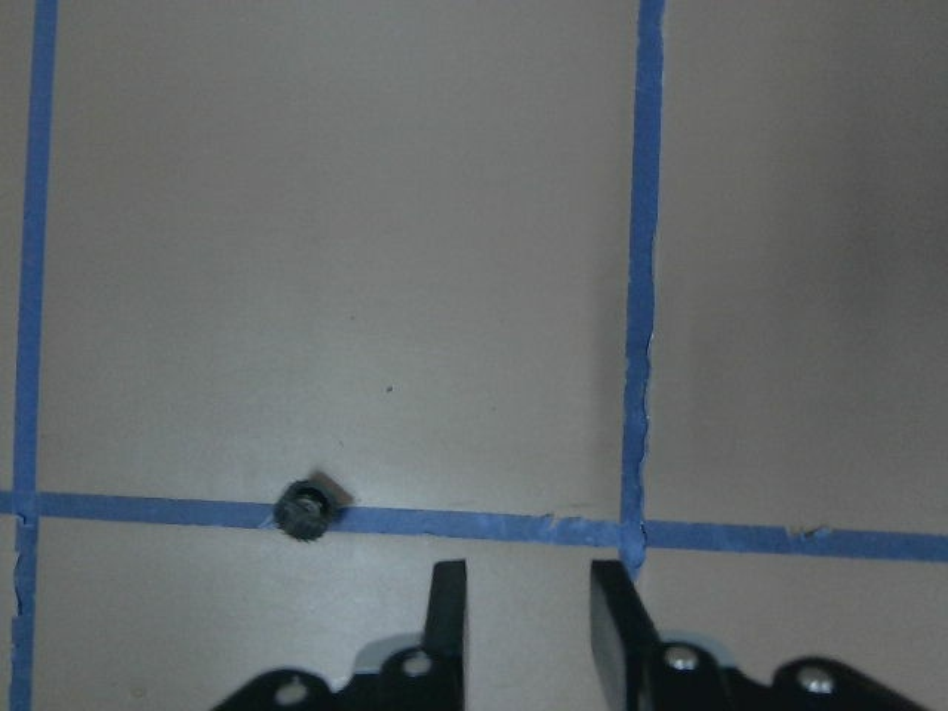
[request] Could you tell me whether the small black toothed bearing gear would fit into a gap 4 cm wide?
[reply] Yes
[request] Tell me how far into the scene the small black toothed bearing gear sits, measured from the camera. Tell me briefly.
[reply] That's 26.4 cm.
